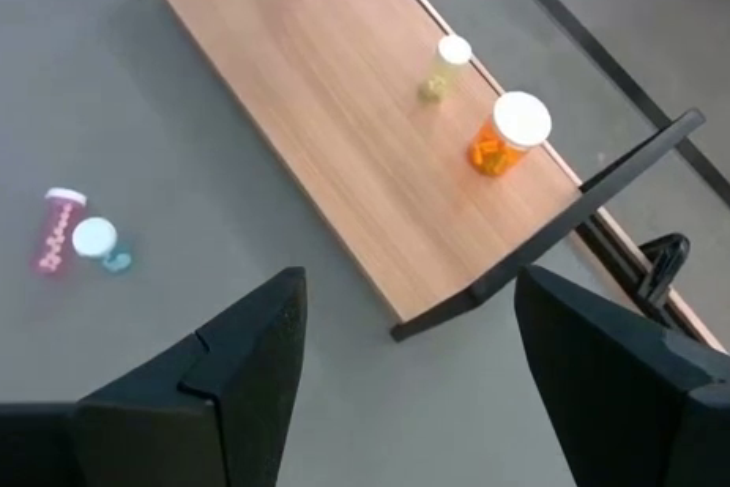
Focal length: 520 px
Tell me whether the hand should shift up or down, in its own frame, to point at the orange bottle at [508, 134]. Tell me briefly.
You'd move down.

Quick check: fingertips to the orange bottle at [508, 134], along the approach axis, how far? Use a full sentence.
Along the tool axis, the orange bottle at [508, 134] sits beyond the tool tip by 266 millimeters.

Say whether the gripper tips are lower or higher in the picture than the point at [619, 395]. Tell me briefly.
In the picture, the gripper tips appear higher than the point at [619, 395].

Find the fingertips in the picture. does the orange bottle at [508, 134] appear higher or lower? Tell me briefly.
In the picture, the orange bottle at [508, 134] appears higher than the fingertips.

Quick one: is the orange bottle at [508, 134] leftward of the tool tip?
nope

